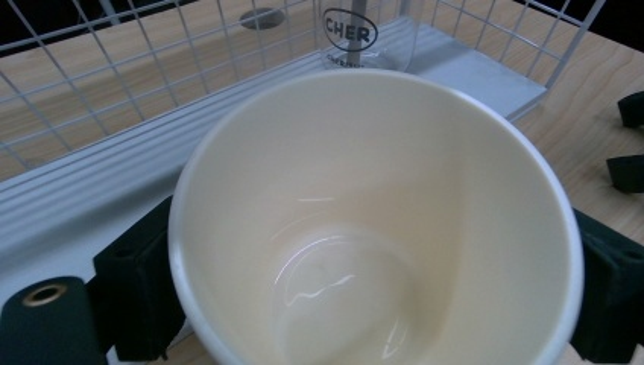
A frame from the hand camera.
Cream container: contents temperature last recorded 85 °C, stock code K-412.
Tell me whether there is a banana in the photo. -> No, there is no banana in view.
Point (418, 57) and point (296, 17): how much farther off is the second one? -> 78 millimeters
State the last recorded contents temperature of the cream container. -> The last recorded contents temperature of the cream container was 85 °C.
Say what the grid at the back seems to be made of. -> White-coated metal wire
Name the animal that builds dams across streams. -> The beaver
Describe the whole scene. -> A cream-coloured round container, open at the top and empty, fills the middle of the view, with dark gripper parts on either side. Behind it are a pale ridged surface, a white wire grid and a clear container with dark lettering. All of this is on a light wood-grain surface.
